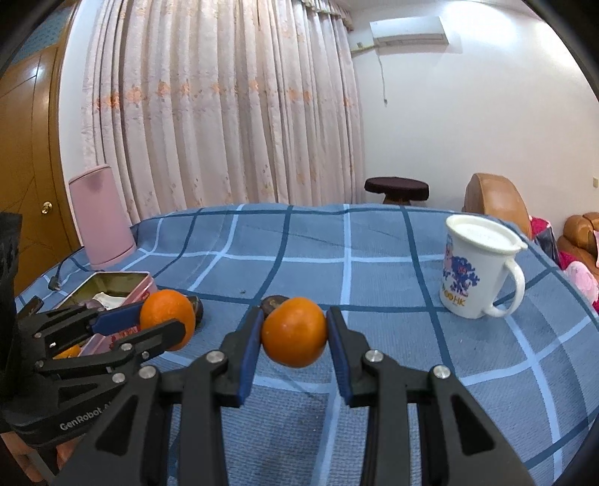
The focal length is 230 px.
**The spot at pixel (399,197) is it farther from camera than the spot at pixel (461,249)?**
Yes

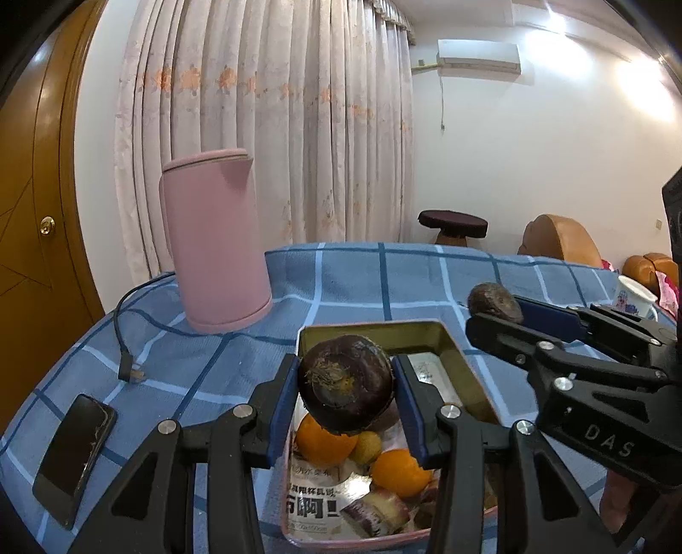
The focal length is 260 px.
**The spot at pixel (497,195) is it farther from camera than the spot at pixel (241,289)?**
Yes

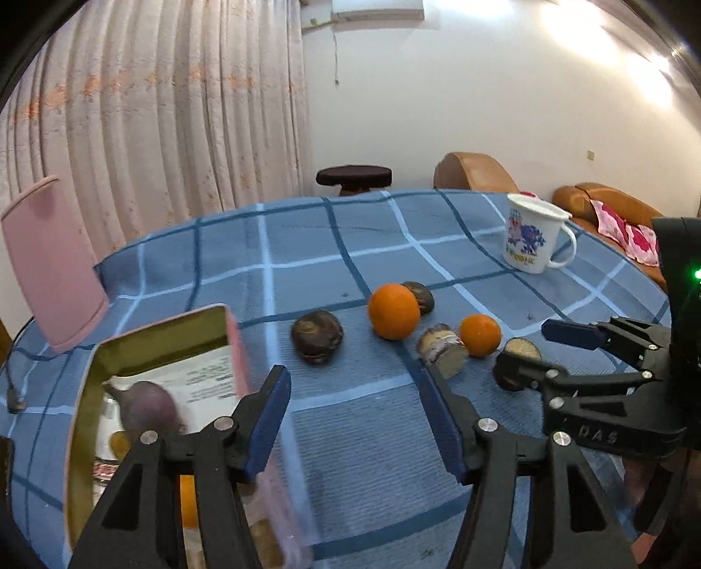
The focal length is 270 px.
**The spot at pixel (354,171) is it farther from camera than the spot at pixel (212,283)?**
Yes

